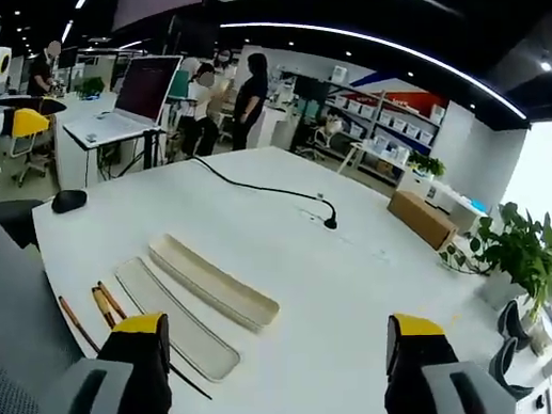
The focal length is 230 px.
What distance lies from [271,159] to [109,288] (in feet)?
2.954

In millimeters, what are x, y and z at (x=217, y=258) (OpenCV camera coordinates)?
(-107, 94, 395)

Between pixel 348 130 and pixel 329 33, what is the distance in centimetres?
276.1

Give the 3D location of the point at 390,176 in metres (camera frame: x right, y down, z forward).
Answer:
(2.705, -0.746, 4.851)

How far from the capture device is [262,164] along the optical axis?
93.9 centimetres

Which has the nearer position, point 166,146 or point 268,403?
point 268,403

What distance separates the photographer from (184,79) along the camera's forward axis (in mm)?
1679

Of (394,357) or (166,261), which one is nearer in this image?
(394,357)

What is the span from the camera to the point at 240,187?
0.690m

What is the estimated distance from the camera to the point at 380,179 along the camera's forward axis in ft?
16.156

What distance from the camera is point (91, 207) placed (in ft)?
1.298

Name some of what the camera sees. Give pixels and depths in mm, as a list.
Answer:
- big white bench [347, 287]: 415 mm

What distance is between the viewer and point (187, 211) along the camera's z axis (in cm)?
49.5

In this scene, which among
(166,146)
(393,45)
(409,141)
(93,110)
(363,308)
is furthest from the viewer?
(409,141)

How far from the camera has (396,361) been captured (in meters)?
0.065

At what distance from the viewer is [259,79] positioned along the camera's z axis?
2.455 m

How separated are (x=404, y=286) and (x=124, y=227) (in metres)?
0.641

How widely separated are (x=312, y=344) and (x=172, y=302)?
215 mm
